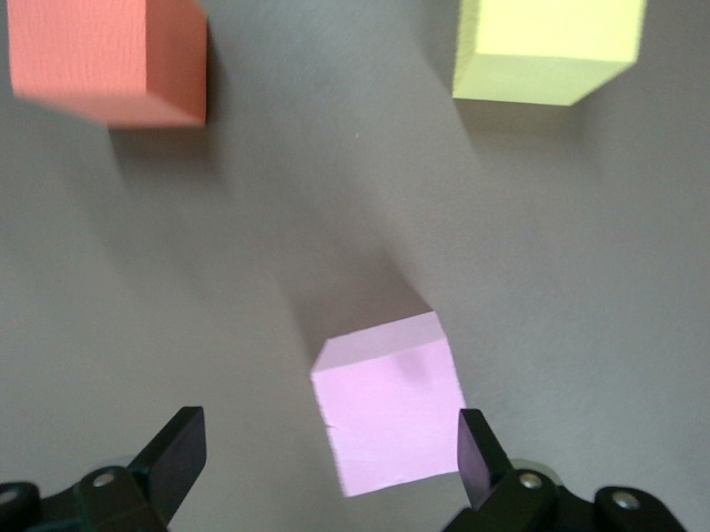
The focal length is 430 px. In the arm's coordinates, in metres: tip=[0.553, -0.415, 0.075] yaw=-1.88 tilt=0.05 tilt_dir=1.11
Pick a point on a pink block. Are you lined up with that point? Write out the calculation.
Pink block: at (385, 381)
Going straight down, the gripper lands at: (335, 416)
Offset right in the picture: about 0.021 m
Offset up in the picture: about 0.015 m
Picture right, in the arm's axes = (cos(yaw), sin(yaw)) = (cos(-1.88), sin(-1.88)) = (-0.304, -0.953)
Picture up, in the arm's axes = (-sin(yaw), cos(yaw)) = (0.953, -0.304)
Move = offset right * picture right + offset up * picture up = 0.021 * (-0.304, -0.953) + 0.015 * (0.953, -0.304) = (0.008, -0.025) m
New position = tip + move = (0.553, -0.415) + (0.008, -0.025) = (0.561, -0.440) m
Distance to move = sqrt(0.008^2 + (-0.025)^2) = 0.026 m
Lined up (within 0.02 m)? 0.026 >= 0.02, so no
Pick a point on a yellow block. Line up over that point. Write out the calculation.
Yellow block: at (548, 52)
Going straight down, the gripper lands at: (335, 416)
Offset right in the picture: about 0.087 m
Offset up in the picture: about 0.144 m
Picture right, in the arm's axes = (cos(yaw), sin(yaw)) = (cos(-1.88), sin(-1.88)) = (-0.304, -0.953)
Picture up, in the arm's axes = (-sin(yaw), cos(yaw)) = (0.953, -0.304)
Move = offset right * picture right + offset up * picture up = 0.087 * (-0.304, -0.953) + 0.144 * (0.953, -0.304) = (0.111, -0.127) m
New position = tip + move = (0.553, -0.415) + (0.111, -0.127) = (0.664, -0.542) m
Distance to move = sqrt(0.111^2 + (-0.127)^2) = 0.169 m
Already lined up (within 0.02 m)? 0.169 >= 0.02, so no
